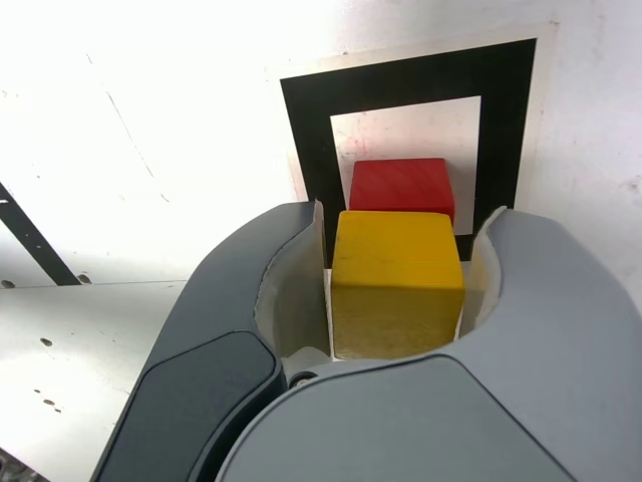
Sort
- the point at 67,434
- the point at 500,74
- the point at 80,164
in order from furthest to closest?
the point at 67,434, the point at 80,164, the point at 500,74

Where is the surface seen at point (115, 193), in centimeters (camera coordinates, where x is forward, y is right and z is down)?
(21.0, -10.9, -2.6)

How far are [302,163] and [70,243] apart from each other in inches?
6.27

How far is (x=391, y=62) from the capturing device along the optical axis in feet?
0.498

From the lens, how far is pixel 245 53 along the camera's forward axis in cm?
15.7

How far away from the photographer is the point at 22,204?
8.80 inches

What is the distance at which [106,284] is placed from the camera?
0.260 meters

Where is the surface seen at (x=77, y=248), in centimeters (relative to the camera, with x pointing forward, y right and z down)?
(24.2, -14.9, 0.4)

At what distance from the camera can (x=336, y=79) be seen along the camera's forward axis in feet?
0.520

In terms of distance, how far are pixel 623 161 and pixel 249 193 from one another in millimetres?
168

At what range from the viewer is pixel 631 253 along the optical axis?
0.193 metres

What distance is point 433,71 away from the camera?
0.498ft

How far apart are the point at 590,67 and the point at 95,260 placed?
27.3 centimetres

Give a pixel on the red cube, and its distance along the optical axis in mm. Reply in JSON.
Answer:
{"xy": [401, 183], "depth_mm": 161}

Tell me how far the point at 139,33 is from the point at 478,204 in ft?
0.543

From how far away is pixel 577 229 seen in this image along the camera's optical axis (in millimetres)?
188

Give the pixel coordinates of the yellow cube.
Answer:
[398,282]

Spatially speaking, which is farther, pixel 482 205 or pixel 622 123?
pixel 482 205

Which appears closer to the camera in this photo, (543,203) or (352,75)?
(352,75)
